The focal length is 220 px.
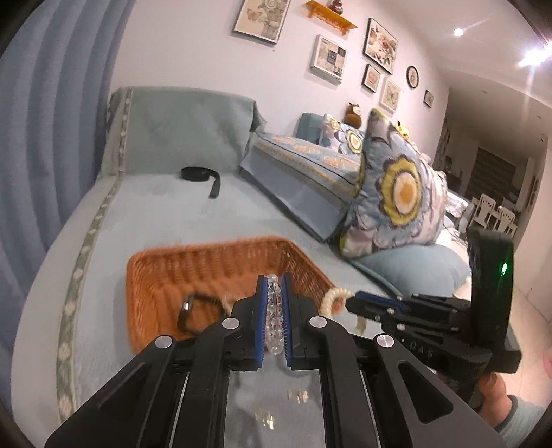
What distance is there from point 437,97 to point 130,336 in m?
3.69

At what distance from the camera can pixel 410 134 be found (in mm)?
2078

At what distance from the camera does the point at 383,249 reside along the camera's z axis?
51.2cm

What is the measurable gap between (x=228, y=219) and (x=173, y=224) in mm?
160

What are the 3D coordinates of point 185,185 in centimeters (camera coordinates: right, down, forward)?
(-36.3, -15.7, 80.5)

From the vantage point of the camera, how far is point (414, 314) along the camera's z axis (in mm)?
168

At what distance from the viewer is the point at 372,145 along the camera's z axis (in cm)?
46.1

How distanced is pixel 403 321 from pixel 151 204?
0.68 metres

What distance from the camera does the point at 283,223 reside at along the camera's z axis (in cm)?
66.4

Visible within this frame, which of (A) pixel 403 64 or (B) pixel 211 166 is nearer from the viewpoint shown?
(B) pixel 211 166

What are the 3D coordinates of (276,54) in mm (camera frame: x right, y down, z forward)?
(2, -1091, 1073)

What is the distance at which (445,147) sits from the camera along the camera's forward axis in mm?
3269

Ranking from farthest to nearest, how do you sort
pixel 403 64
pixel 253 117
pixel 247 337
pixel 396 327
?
pixel 403 64, pixel 253 117, pixel 396 327, pixel 247 337

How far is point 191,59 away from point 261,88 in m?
0.48

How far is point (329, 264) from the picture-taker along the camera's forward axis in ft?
1.65

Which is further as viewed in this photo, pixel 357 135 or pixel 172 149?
pixel 357 135

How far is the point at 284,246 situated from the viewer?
405 millimetres

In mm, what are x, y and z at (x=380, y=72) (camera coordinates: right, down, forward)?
(979, -1423, 1470)

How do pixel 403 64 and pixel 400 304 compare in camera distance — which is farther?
pixel 403 64

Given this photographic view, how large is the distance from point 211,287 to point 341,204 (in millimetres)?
418

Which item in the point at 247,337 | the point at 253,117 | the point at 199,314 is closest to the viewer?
the point at 247,337

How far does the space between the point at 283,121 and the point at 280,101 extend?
0.470 ft

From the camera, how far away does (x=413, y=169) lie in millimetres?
464
